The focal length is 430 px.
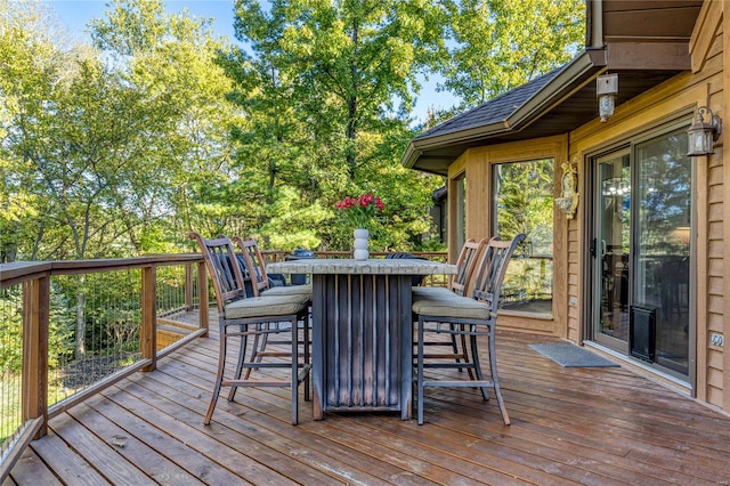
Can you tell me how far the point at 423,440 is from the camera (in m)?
2.13

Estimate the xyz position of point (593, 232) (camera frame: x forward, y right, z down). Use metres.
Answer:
(4.21, 2.24, -0.11)

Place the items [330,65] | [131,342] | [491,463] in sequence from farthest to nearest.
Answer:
[330,65] → [131,342] → [491,463]

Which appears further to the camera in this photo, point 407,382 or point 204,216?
point 204,216

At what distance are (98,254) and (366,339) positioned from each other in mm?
10974

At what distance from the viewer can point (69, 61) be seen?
33.7 ft

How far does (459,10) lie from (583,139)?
9.69 meters

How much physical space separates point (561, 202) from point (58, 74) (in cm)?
1119

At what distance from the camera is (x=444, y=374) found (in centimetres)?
331

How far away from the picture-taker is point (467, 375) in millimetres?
3230

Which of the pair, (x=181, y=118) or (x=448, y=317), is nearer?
(x=448, y=317)

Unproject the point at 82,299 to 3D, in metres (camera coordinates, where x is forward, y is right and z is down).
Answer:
(5.03, -3.29, 0.66)

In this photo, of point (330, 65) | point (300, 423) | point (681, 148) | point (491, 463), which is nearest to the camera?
point (491, 463)

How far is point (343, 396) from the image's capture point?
240cm

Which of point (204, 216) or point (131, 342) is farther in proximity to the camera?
point (204, 216)

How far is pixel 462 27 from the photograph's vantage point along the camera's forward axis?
481 inches

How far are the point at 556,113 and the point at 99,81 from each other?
10351mm

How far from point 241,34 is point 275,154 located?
3396 mm

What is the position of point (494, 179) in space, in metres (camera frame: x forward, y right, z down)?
(5.11, 1.53, -0.75)

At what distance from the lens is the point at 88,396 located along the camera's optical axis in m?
2.62

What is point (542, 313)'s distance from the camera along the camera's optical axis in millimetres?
4848

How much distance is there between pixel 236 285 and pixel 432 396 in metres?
1.44

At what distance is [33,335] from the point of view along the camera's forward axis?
214cm
